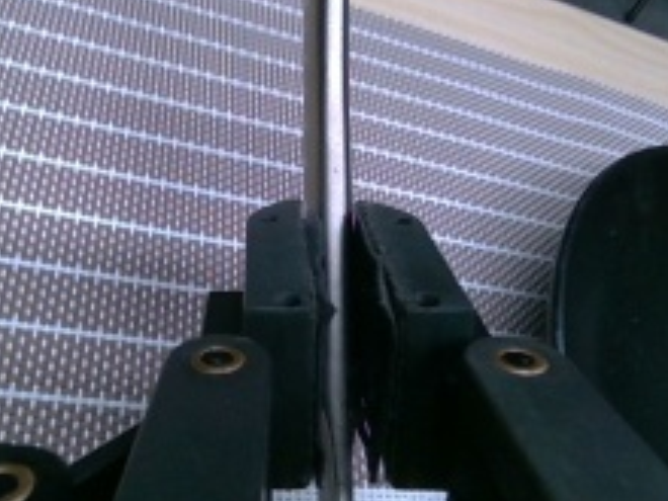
> I'm checking: the point at (141, 77) further than 9 cm from the camera?
Yes.
> Please give distance of the point at (666, 238) from the point at (229, 135).
12.4 cm.
> What distance is there between the point at (408, 460) and the point at (508, 432)?
2.3 cm.
> Quick check: how far is the point at (50, 129) from the point at (62, 296)?
4.1 cm.
> Range to the point at (666, 238)?
19.1 cm.
> How far is the point at (62, 296) beyond the point at (408, 460) as seen from the camera?
3.6 cm.
> How far away does the point at (50, 129) sit from the point where this was shot?
13.8 cm.
